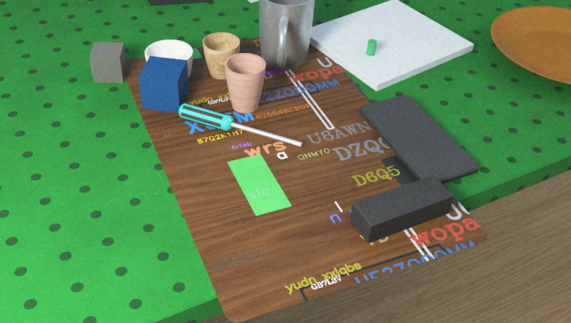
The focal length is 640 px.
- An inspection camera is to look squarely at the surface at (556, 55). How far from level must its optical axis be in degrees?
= 90
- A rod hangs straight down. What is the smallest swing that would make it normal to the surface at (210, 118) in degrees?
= 53
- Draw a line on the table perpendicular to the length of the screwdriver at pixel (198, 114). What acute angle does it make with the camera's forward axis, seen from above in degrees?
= 22
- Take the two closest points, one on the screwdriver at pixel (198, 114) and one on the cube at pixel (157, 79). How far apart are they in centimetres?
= 0.5
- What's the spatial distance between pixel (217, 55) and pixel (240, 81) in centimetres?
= 7.7
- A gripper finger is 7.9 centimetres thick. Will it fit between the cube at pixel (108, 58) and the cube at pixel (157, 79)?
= Nope.
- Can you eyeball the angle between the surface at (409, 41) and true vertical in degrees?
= 90
